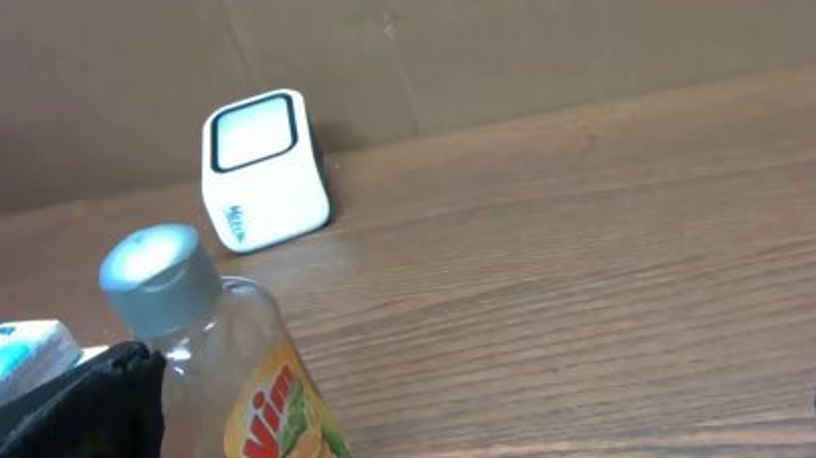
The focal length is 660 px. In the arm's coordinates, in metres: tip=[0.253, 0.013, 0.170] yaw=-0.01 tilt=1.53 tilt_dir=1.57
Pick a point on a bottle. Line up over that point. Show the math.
Bottle: at (255, 444)
Going straight down, the gripper lands: below the picture
Gap right in the picture: about -0.111 m
Gap up in the picture: about 0.080 m
Picture right, in the arm's axes = (cos(yaw), sin(yaw)) = (cos(-0.01), sin(-0.01)) = (1.000, -0.010)
Picture up, in the arm's axes = (-sin(yaw), cos(yaw)) = (0.010, 1.000)
Move = gap right * picture right + gap up * picture up = -0.111 * (1.000, -0.010) + 0.080 * (0.010, 1.000) = (-0.110, 0.081) m
Target = tip + move = (0.253, 0.013) + (-0.110, 0.081) = (0.143, 0.094) m
Distance to move = sqrt((-0.110)^2 + 0.081^2) = 0.137 m
Lined up before the move (within 0.02 m)? 0.137 >= 0.02, so no
